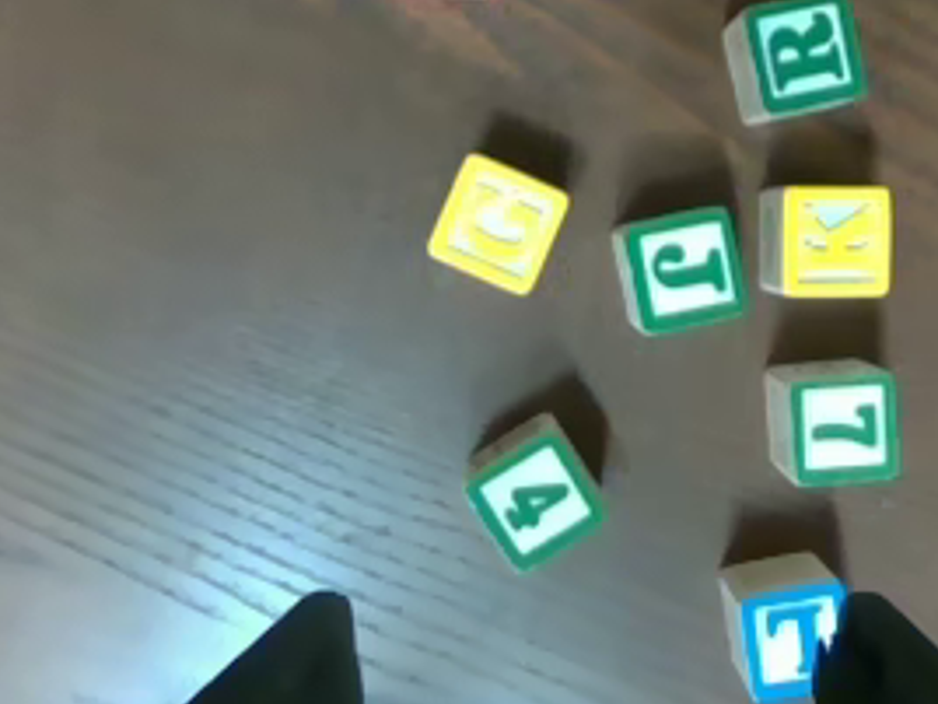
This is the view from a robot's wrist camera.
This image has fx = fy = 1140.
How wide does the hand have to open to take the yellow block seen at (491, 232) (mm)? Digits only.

31

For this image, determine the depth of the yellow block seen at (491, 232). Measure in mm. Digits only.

306

